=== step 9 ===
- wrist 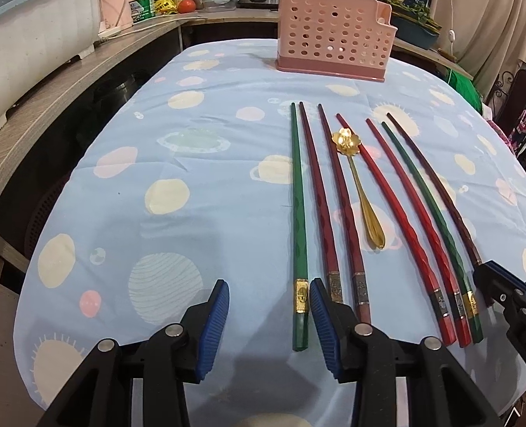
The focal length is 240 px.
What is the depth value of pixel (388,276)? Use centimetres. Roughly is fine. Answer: It's about 13 cm away.
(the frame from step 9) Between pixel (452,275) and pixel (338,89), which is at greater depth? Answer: The farther one is pixel (338,89).
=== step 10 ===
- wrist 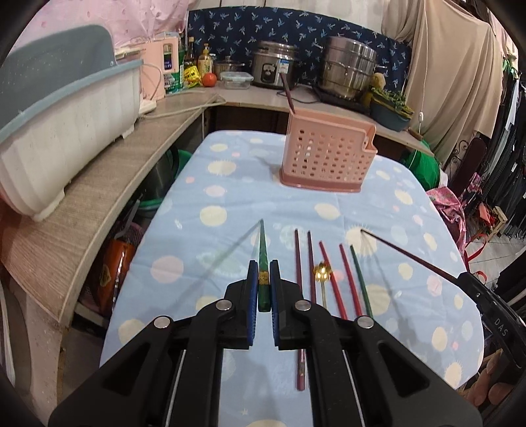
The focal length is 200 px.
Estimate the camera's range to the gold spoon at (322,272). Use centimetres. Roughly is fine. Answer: Approximately 26 cm.
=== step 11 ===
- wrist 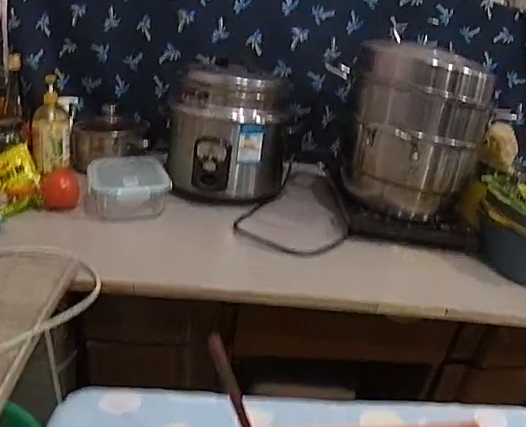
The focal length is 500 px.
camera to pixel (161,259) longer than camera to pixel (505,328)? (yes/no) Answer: No.
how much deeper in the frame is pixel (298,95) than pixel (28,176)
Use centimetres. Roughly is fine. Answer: Just about 29 cm.
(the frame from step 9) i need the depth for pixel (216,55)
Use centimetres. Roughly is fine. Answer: Pixel (216,55) sits about 37 cm away.
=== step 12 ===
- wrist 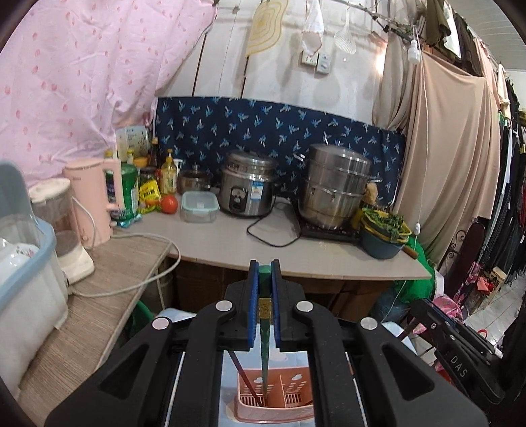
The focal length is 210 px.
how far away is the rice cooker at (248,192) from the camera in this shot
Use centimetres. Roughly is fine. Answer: Somewhere near 83 cm.
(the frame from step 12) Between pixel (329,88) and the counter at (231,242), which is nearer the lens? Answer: The closer one is the counter at (231,242).
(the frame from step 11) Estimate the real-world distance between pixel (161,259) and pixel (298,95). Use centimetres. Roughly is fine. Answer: I get 63 cm.
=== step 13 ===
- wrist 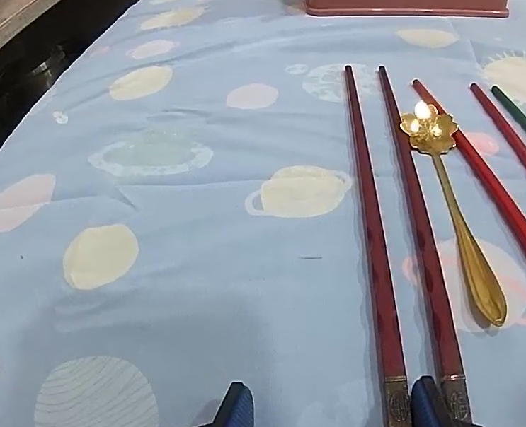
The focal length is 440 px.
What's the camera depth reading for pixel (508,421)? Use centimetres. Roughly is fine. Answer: Around 10 cm.
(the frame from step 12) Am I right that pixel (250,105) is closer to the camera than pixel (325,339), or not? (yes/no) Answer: No.
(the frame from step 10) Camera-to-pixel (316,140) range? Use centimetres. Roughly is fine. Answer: Depth: 33 cm.
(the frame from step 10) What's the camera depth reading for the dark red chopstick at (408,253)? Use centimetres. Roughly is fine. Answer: It's roughly 31 cm from the lens.
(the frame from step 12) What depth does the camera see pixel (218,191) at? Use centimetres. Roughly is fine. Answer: Approximately 105 cm.
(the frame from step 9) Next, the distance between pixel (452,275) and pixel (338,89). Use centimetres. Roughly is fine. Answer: Estimated: 27 cm.
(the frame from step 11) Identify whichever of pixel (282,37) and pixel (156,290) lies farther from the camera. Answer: Pixel (282,37) sits farther back.
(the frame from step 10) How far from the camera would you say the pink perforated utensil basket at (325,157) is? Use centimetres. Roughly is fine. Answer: It's roughly 36 cm from the lens.
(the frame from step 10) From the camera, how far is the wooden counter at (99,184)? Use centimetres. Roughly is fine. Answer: About 26 cm from the camera.
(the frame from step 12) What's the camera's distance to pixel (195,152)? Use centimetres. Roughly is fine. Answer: Its depth is about 108 cm.
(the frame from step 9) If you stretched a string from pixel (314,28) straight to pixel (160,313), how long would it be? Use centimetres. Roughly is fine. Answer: I get 37 cm.
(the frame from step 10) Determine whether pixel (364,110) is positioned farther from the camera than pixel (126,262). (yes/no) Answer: Yes.
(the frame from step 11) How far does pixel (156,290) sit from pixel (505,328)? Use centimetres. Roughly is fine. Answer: Straight line: 67 cm.
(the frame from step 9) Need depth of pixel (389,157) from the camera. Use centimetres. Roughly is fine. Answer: Pixel (389,157) sits about 20 cm away.
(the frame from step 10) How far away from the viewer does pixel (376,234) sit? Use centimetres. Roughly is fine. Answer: The depth is 33 cm.
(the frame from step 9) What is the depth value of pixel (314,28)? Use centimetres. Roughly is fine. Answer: That's 26 cm.
